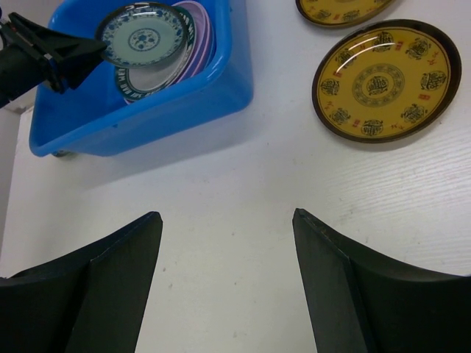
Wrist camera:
Which side of the image is free of the bright blue plastic bin near (x=90, y=134), right or left? right
Between the patterned plate near (x=144, y=33) and the image centre, which has the larger pixel x-coordinate, the centre or the object? the centre
